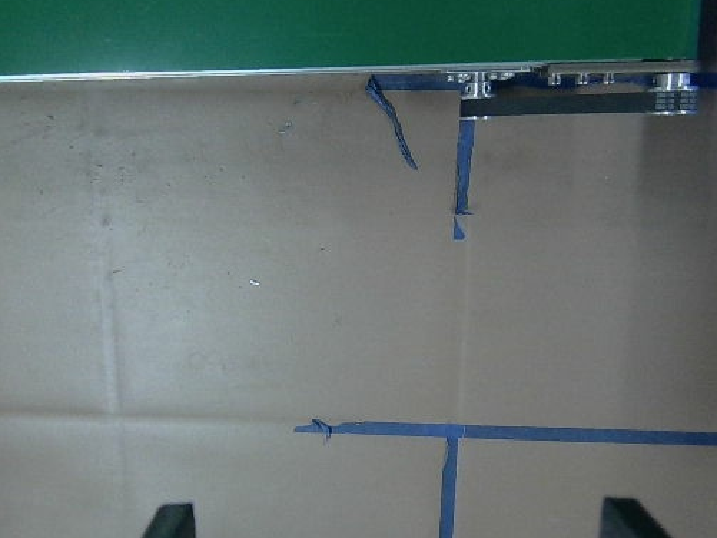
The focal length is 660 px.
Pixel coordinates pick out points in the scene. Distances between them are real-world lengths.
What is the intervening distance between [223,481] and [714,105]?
420 mm

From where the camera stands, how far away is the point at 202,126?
436 millimetres

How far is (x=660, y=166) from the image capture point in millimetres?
425

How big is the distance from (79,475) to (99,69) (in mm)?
305

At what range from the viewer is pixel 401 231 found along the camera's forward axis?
44.2 cm

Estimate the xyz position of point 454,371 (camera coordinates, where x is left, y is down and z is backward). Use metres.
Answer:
(-0.067, 0.071, -0.461)

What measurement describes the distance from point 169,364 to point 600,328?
11.84 inches

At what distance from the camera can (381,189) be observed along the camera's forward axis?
437mm

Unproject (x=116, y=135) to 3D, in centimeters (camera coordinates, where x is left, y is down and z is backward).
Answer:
(16.1, -8.9, -44.0)

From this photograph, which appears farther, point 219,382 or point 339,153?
point 219,382

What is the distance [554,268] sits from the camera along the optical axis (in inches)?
17.39

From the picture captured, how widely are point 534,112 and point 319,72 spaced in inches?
4.77

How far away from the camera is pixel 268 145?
436 mm

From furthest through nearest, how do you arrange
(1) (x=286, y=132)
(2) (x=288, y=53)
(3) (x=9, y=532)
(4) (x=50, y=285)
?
(3) (x=9, y=532) > (4) (x=50, y=285) > (1) (x=286, y=132) > (2) (x=288, y=53)

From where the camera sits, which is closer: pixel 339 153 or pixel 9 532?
pixel 339 153

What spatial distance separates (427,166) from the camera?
433 millimetres

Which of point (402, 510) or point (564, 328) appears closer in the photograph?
point (564, 328)

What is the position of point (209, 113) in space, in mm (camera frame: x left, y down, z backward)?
(98, -102, -434)

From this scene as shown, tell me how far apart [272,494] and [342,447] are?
0.215 ft

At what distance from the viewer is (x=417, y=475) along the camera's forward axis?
1.569 feet

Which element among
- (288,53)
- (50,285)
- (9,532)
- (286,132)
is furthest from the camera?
(9,532)

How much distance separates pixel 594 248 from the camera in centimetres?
43.8

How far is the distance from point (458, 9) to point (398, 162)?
0.11 meters
